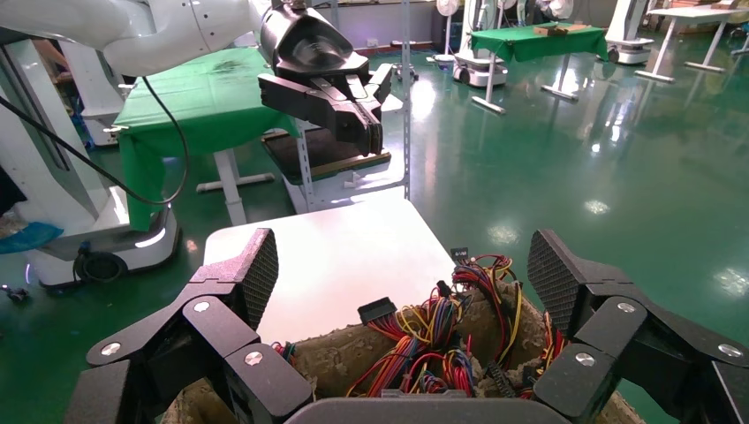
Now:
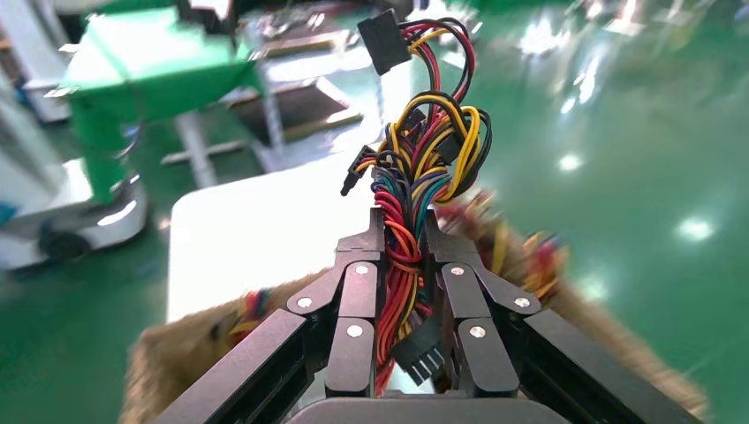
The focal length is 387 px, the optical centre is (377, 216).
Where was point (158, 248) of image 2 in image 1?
[185, 273]
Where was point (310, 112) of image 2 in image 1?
[338, 151]
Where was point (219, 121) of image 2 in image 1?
[251, 152]
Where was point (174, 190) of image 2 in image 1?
[205, 217]
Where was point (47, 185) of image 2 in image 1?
[90, 208]
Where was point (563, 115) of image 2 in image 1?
[591, 157]
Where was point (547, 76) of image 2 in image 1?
[575, 118]
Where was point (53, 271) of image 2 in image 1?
[87, 290]
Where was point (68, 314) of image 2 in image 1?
[96, 335]
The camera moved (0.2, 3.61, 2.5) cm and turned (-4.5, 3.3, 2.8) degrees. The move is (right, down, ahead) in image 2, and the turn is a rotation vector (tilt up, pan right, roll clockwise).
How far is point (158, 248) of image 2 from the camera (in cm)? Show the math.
In image 1: (185, 273)
Lens distortion: small
Corrected for the turn = (185, 273) rotated by (4.5, -3.3, -2.8) degrees = (161, 254)
Shift in y = 254 − 248 = 6 px, too small to triangulate
Estimated depth ≈ 185.0 cm
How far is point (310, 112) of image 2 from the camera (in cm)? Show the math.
In image 1: (338, 151)
Lens distortion: small
Corrected for the turn = (338, 151) rotated by (4.5, -3.3, -2.8) degrees = (311, 121)
Shift in y = 121 − 112 = 9 px, too small to triangulate
Estimated depth ≈ 195.8 cm
